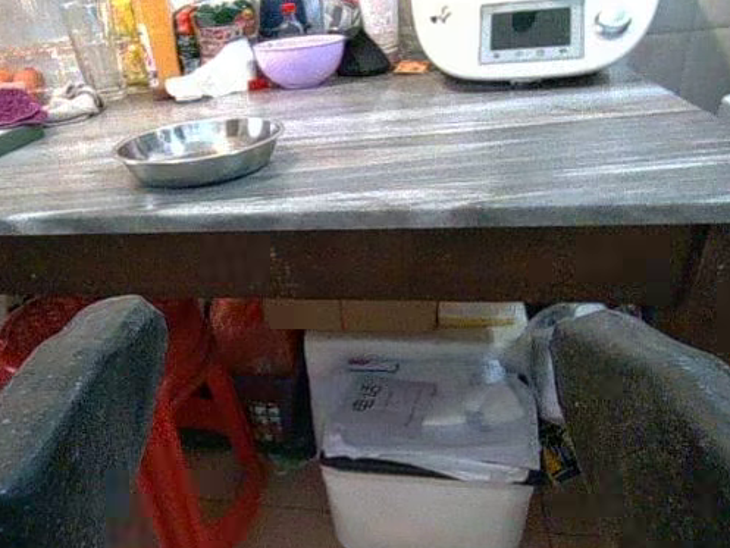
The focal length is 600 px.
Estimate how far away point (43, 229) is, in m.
0.51
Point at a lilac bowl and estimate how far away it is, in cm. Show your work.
Location: (295, 62)
Opposite edges: (258, 64), (340, 60)
Size in pixels = sqrt((340 - 258)**2 + (64 - 60)**2) = 82 px
Physical size ~ 12.5 cm
Depth = focal length * physical size / size in pixels = 600 * 12.5 / 82 = 91.5 cm
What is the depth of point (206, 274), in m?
0.53
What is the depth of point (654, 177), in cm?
44.7
